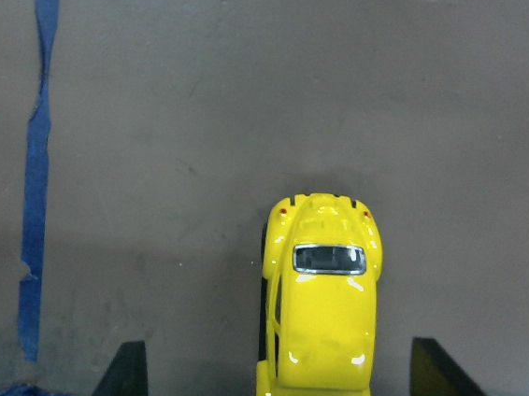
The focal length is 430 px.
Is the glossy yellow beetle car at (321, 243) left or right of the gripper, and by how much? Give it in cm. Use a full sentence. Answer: Seen from the wrist camera, the glossy yellow beetle car at (321, 243) is offset from the fingertips by 1.7cm right.
